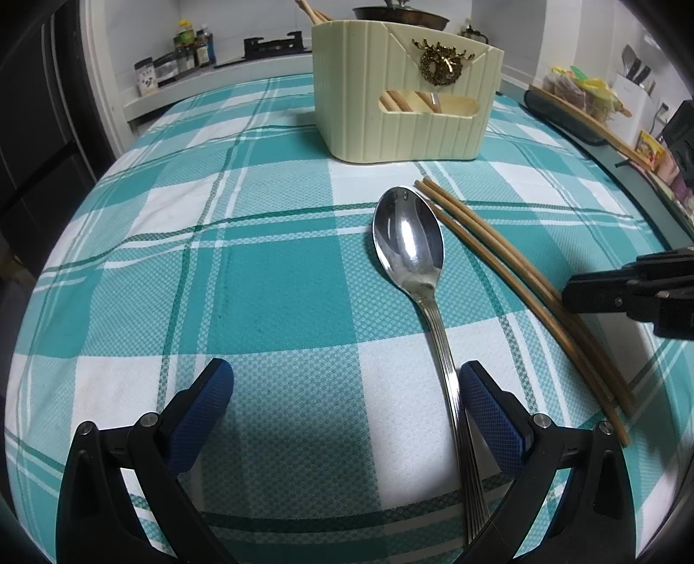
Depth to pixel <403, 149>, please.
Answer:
20.5 centimetres.
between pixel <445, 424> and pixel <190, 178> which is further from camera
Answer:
Pixel <190, 178>.
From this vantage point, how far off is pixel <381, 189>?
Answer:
18.7 centimetres.
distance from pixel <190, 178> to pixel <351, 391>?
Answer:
22.8 centimetres.
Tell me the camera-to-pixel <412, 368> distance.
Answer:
11.1 centimetres.
